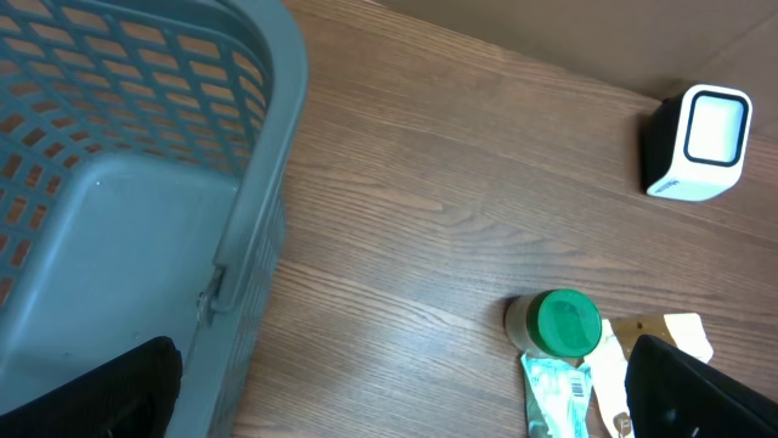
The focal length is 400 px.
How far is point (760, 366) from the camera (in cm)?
47.2
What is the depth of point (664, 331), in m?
0.46
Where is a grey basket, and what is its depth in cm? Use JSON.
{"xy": [152, 86], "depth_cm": 28.7}
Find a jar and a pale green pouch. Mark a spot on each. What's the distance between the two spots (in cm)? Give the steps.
Jar: at (552, 318), depth ≈ 37.6 cm
Pale green pouch: at (557, 382), depth ≈ 42.0 cm
Difference across the image ≈ 8.4 cm
Depth difference = 42.0 - 37.6 = 4.4 cm
Straight-line distance = √(difference across the image² + depth difference²) = √(8.4² + 4.4²) = 9.5 cm
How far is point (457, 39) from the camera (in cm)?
55.2
